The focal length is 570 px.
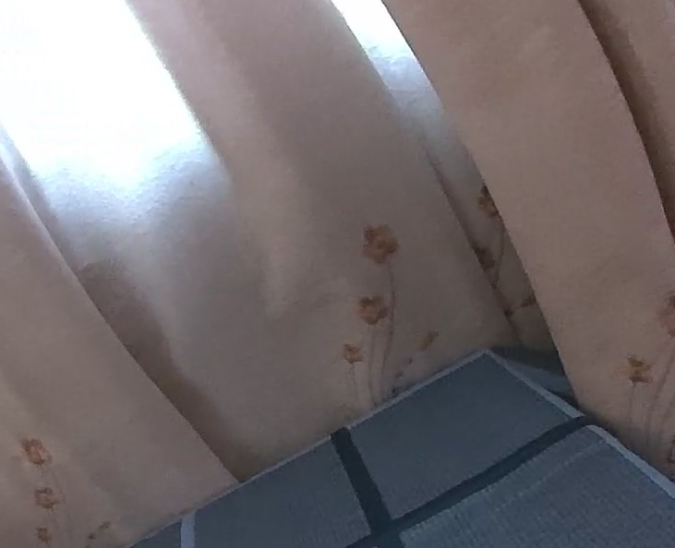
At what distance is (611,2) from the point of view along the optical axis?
162 millimetres

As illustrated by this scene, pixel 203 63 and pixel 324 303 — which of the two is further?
pixel 324 303

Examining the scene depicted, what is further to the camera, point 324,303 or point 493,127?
point 324,303

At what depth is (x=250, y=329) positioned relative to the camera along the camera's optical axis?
0.310 metres

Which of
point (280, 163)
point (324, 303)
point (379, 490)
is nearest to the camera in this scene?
point (379, 490)

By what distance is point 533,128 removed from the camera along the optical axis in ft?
0.639

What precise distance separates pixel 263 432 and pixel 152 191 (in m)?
0.155

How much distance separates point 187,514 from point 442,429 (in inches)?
6.44

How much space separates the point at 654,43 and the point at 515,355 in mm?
208

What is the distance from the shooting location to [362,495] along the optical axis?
0.257 m

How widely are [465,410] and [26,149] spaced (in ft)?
0.884

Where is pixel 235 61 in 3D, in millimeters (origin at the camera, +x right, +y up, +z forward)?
(-48, 108, 265)

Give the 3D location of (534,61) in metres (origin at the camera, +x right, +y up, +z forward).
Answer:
(0.067, 0.077, 0.180)

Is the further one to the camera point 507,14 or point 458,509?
point 458,509

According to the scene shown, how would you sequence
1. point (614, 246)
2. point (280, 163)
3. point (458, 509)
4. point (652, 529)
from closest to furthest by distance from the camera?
1. point (652, 529)
2. point (614, 246)
3. point (458, 509)
4. point (280, 163)

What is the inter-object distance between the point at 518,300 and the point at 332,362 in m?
0.120

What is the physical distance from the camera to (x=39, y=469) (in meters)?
0.296

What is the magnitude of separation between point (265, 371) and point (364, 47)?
0.615 feet

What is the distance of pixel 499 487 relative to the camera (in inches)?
8.62

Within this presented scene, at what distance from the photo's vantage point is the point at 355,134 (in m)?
0.285

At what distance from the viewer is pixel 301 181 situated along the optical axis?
288 mm

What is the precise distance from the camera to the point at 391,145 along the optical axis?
0.957ft

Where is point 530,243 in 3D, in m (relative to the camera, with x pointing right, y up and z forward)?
(0.080, 0.016, 0.229)
